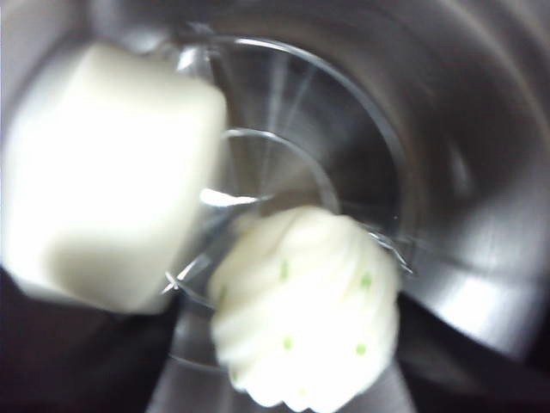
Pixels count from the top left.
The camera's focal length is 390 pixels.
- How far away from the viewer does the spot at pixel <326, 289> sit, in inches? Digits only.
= 3.8
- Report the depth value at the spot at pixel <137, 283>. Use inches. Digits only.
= 3.9
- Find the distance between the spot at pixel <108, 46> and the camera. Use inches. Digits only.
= 4.4
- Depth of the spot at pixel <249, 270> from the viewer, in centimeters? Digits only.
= 10.1
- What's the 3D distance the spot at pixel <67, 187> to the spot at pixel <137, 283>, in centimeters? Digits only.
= 3.0
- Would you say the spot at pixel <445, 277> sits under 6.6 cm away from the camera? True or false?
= false
